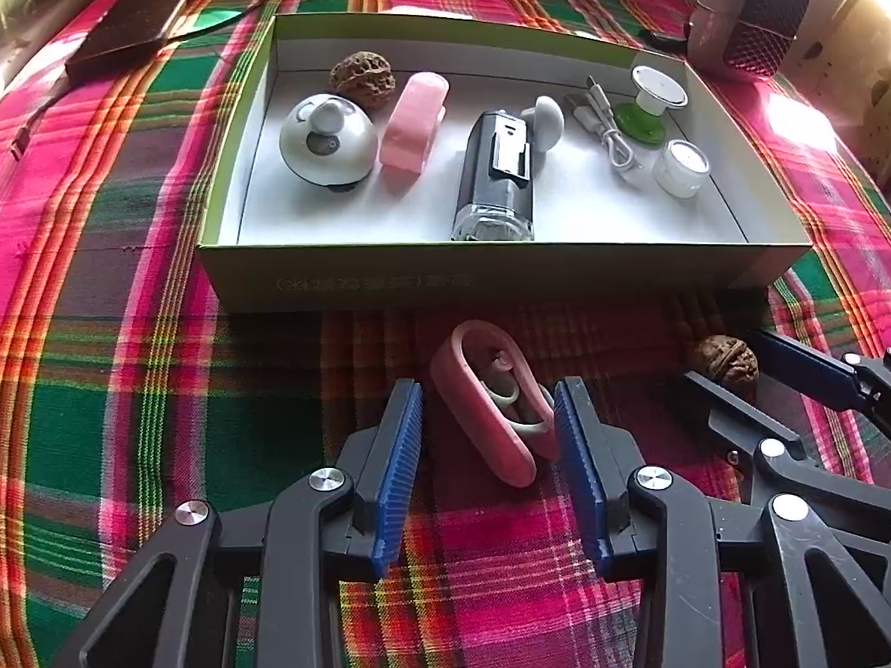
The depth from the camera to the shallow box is 0.22m.
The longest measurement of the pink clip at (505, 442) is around 0.04m.
